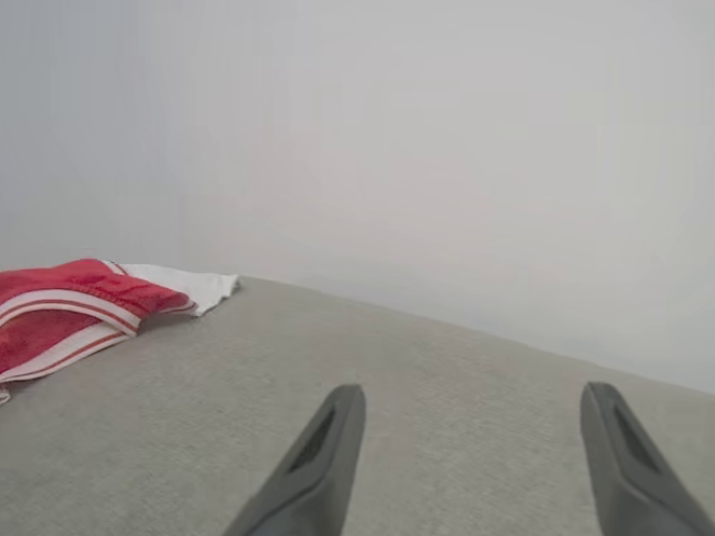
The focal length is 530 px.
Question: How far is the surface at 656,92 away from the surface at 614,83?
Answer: 0.033 meters.

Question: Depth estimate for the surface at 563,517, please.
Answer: 0.237 meters.

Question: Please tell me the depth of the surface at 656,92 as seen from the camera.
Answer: 0.392 meters.

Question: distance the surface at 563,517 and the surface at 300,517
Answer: 0.201 meters.

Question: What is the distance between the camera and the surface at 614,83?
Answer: 0.406 meters.

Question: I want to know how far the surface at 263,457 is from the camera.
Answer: 0.304 meters.

